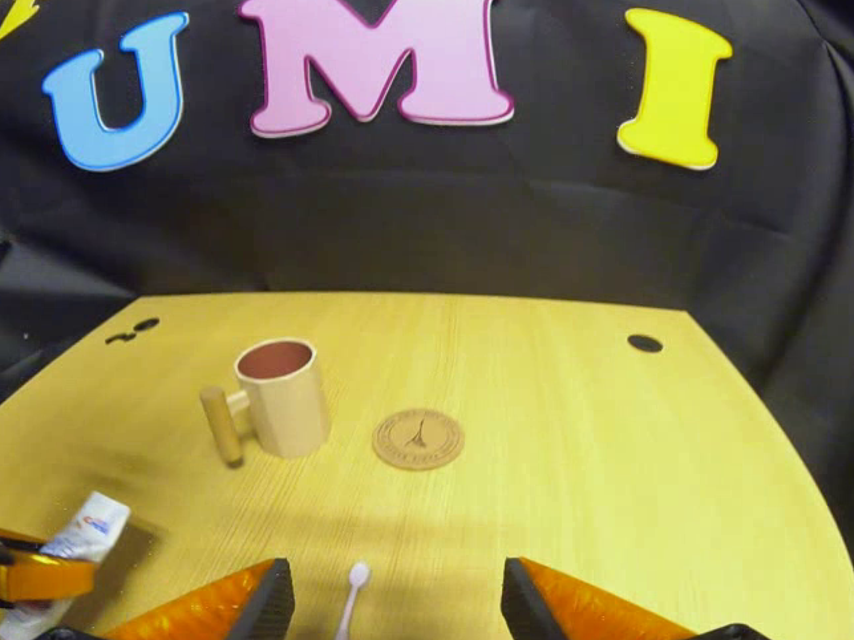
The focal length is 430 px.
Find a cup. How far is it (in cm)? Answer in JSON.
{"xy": [290, 399], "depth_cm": 35.8}
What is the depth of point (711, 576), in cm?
21.4
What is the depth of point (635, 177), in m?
0.48
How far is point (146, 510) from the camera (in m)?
0.34
